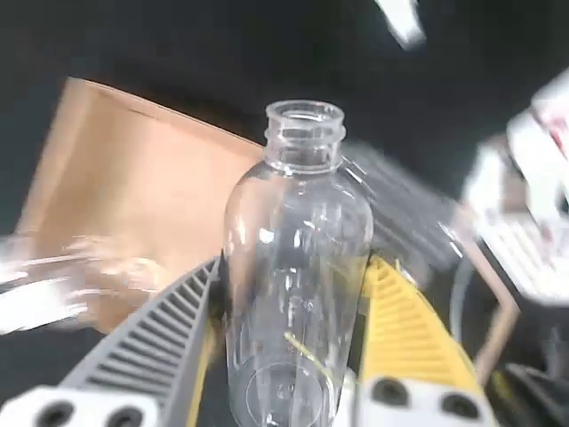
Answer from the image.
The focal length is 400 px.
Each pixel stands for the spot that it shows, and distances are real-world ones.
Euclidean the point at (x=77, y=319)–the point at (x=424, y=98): 13.5 inches.
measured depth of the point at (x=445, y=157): 12.0 inches.
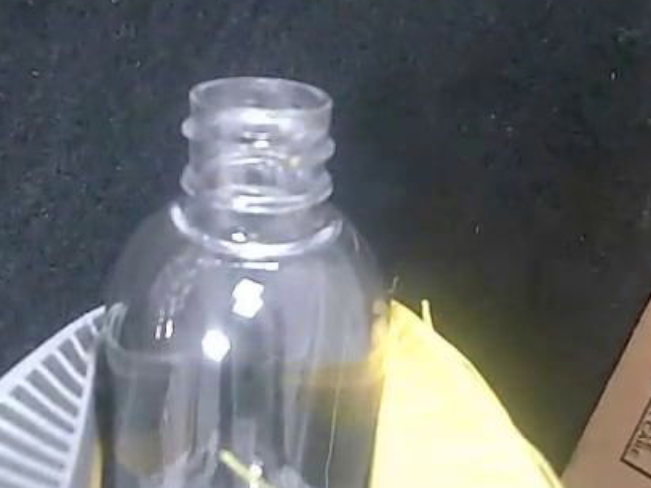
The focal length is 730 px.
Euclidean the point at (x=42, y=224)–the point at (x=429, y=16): 3.9 inches.
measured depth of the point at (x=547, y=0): 7.0 inches.
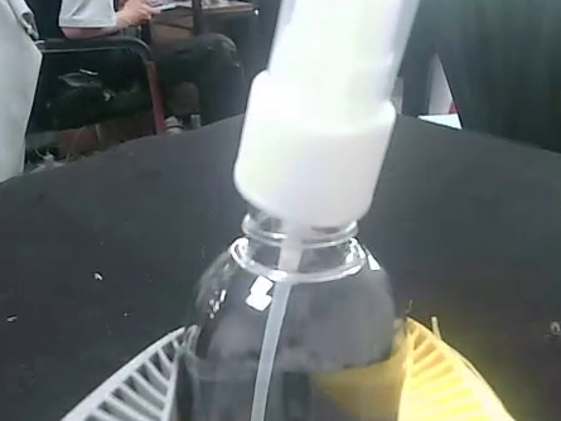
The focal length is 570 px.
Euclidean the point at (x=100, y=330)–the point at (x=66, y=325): 0.6 inches.
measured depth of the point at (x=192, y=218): 14.2 inches.
